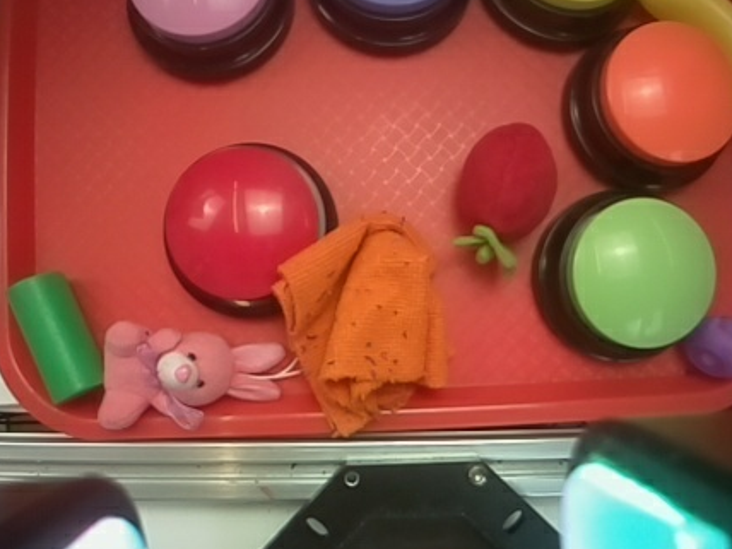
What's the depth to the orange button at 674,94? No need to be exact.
261 mm
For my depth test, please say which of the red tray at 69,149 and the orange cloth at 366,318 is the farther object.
The red tray
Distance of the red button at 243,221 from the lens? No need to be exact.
254 mm
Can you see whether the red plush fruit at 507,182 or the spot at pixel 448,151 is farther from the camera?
The spot at pixel 448,151
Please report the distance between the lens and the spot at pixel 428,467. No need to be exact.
257 mm
